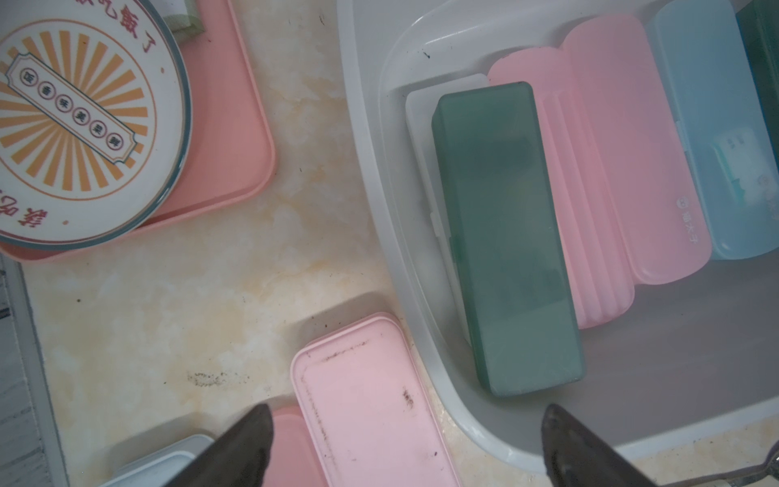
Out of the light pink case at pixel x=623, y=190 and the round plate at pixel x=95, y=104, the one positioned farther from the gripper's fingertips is the round plate.
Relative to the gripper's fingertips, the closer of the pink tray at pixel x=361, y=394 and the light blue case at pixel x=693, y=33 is the pink tray.
